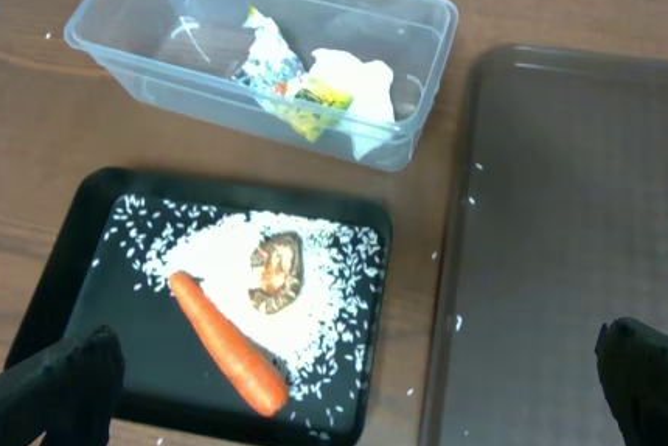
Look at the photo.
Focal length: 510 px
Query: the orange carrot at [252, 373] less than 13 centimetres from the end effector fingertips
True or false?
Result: false
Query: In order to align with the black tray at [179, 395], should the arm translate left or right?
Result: left
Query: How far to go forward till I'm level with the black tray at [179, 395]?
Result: approximately 8 inches
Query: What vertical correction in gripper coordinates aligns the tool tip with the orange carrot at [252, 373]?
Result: 9 inches down
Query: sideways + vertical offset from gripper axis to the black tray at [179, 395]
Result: 5 inches left, then 10 inches down
